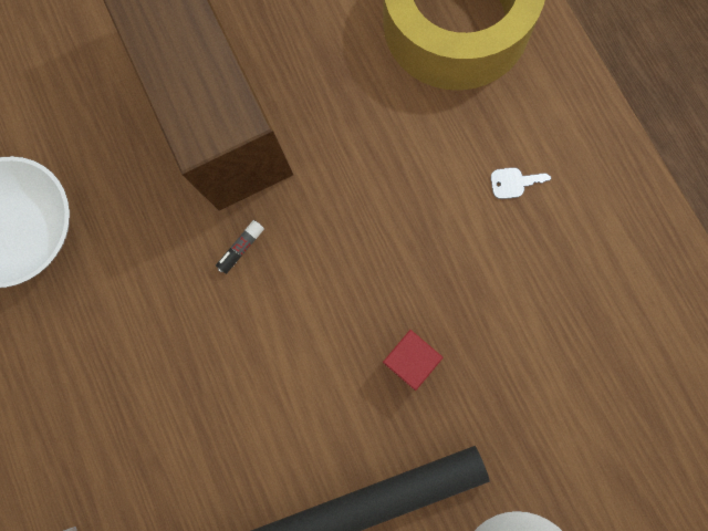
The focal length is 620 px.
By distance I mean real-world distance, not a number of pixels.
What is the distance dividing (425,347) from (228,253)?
158 mm

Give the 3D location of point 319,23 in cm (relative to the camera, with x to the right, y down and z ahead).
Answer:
(-2.8, -19.2, 48.8)

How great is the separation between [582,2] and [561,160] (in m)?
1.13

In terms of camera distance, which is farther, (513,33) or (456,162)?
(456,162)

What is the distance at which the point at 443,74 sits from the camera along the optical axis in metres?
0.45

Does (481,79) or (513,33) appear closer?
(513,33)

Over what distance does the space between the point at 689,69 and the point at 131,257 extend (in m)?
1.34

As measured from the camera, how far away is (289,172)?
45.6 centimetres

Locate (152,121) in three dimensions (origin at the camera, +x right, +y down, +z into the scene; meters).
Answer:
(-0.158, -0.113, 0.481)

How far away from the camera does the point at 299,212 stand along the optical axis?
1.517ft

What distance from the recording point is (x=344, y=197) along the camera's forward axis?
1.518ft

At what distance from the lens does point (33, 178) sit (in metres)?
0.46

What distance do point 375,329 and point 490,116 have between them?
0.18m

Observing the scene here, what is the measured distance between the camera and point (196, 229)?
46.4 centimetres

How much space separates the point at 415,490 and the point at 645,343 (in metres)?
0.19

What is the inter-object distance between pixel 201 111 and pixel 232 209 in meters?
0.10

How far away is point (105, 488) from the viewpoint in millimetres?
435

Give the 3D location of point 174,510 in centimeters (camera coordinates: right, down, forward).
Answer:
(-12.6, 17.1, 43.0)

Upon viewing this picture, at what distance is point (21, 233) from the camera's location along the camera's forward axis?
46.7 cm

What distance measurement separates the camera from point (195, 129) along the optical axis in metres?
0.38
